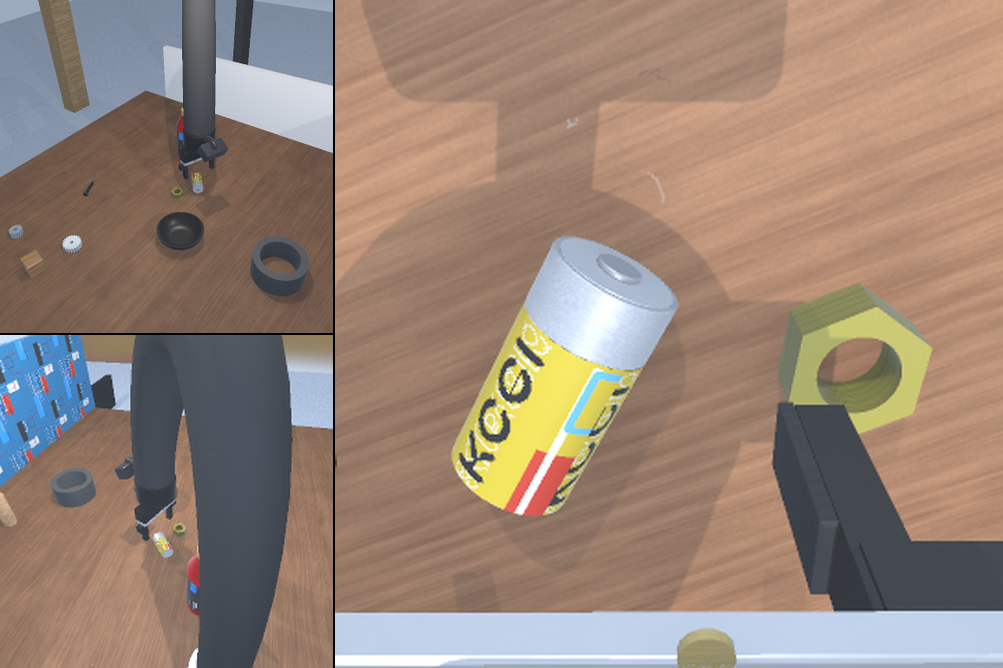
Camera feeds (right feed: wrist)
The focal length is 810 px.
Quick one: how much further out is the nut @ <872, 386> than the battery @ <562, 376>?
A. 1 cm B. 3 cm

B

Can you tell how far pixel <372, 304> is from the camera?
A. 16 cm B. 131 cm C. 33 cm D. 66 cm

A

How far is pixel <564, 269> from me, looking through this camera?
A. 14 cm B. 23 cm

A

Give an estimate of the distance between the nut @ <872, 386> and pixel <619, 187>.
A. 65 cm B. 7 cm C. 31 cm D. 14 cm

B

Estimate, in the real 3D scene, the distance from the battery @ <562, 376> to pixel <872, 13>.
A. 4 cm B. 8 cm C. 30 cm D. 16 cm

B

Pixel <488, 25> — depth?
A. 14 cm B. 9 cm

A

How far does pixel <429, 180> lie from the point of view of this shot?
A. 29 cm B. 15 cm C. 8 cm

B

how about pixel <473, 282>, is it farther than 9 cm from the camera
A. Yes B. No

A

